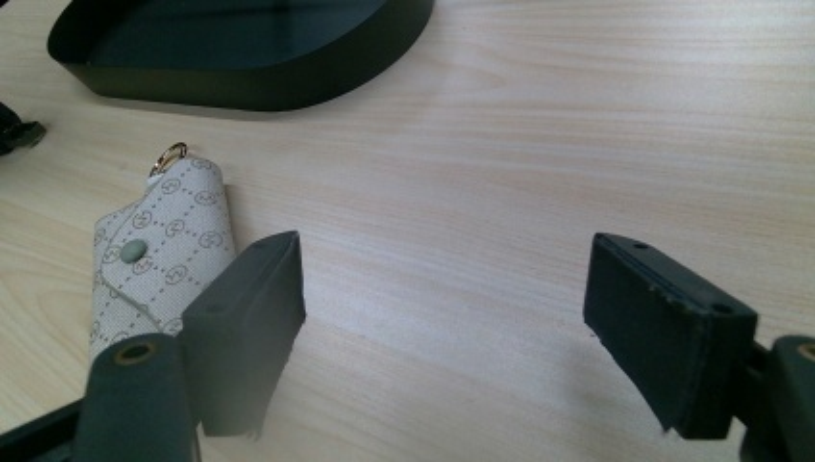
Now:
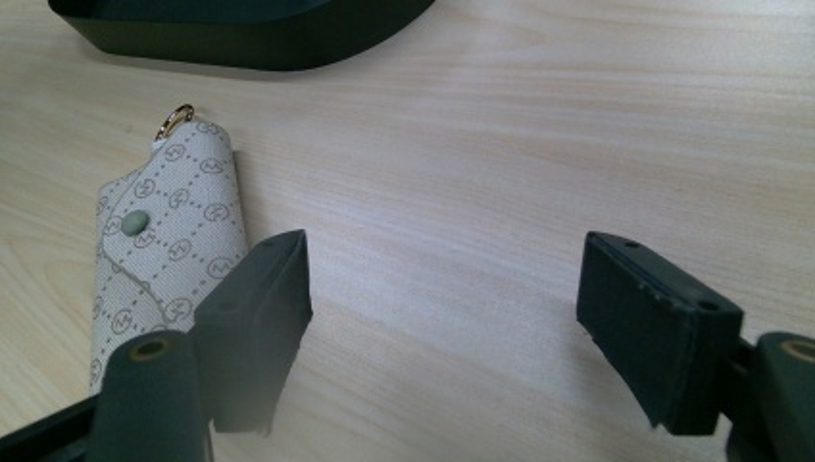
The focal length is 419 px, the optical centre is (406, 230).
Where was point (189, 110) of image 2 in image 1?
[183, 148]
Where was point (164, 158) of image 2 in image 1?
[160, 192]
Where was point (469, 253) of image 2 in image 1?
[443, 271]
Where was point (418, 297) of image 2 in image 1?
[397, 312]
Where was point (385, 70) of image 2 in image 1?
[365, 110]
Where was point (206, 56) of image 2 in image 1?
[199, 99]
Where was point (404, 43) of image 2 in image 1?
[382, 86]
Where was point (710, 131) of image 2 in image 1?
[646, 160]
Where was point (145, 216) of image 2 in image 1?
[143, 245]
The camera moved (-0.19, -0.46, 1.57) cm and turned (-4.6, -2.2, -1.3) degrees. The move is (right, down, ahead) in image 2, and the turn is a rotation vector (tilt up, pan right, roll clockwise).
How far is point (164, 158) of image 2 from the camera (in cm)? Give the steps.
Match in image 1: (160, 192)
Lens distortion: small
With the camera's turn undone = (160, 192) rotated by (4.6, 2.2, 1.3) degrees = (180, 154)
Shift in x = 180 − 164 = 16 px
Pixels from centre = 180 − 406 = -226 px
Depth = (focal length × move right − pixels from centre × move ahead) ÷ shift = (419 × (-0.19) − (-226) × 1.57) ÷ 16 = (-79.61 − (-354.82)) ÷ 16 = 275.21 ÷ 16 = 17.2 cm
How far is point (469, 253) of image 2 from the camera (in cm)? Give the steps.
Match in image 1: (443, 271)
Lens distortion: small
With the camera's turn undone = (443, 271) rotated by (4.6, 2.2, 1.3) degrees = (459, 238)
Shift in y = 238 − 253 = -15 px
Pixels from centre = 238 − 230 = 8 px
Depth = (focal length × move down − pixels from centre × move ahead) ÷ shift = (419 × (-0.46) − 8 × 1.57) ÷ (-15) = (-192.74 − 12.56) ÷ (-15) = -205.3 ÷ (-15) = 13.7 cm
